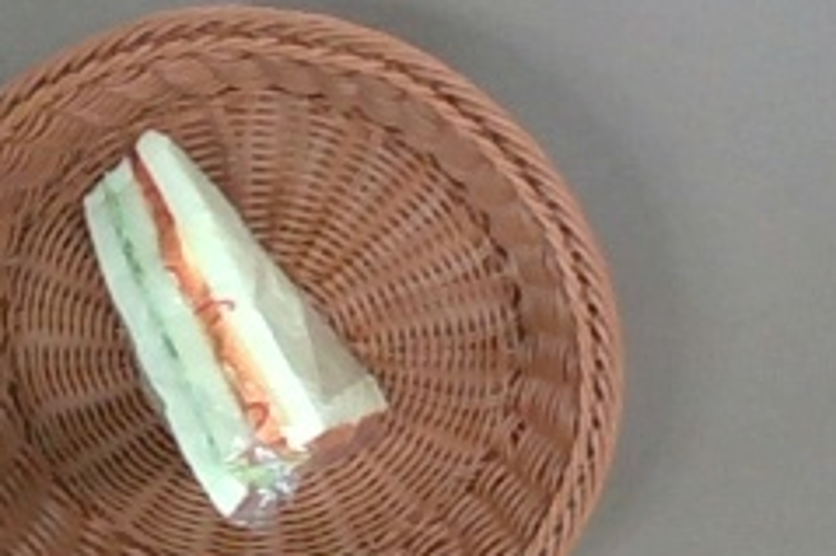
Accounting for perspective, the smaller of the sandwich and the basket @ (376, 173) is the sandwich.
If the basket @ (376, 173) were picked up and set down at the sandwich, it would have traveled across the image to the left.
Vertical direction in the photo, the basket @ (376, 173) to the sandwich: down.
